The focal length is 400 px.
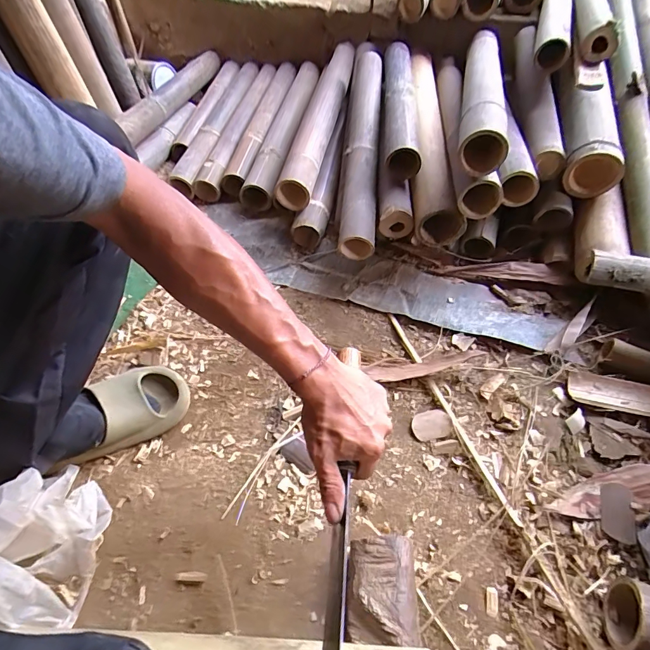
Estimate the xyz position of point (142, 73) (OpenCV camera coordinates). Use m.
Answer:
(-0.504, -0.695, 1.097)

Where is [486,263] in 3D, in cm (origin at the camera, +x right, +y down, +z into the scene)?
(28.9, -10.9, 70.7)

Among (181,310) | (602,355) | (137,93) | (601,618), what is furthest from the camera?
(137,93)

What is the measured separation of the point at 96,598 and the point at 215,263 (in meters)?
0.42

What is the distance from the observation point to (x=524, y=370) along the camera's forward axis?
1.959 feet

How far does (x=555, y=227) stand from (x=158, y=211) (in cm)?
66.1

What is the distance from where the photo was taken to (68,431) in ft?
1.60

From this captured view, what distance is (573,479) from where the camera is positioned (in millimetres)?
504

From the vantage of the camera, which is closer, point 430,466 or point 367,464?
point 367,464

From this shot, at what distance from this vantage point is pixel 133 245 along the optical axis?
1.068 feet

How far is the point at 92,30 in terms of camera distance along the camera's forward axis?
0.93m

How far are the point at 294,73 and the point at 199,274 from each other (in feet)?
3.20

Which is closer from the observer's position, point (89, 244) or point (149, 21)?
point (89, 244)

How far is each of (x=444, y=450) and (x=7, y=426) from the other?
0.52m

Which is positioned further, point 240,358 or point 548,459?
point 240,358

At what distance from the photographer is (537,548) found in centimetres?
45.0

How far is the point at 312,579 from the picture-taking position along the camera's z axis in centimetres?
45.5

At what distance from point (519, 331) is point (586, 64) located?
0.50 m

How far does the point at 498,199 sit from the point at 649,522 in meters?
0.45

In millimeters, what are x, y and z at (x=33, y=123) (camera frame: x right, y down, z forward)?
(-176, -122, 239)

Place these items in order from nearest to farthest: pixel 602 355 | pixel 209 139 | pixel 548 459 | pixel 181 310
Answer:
pixel 548 459 < pixel 602 355 < pixel 181 310 < pixel 209 139

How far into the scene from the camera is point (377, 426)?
37.2 cm

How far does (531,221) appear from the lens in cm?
70.5
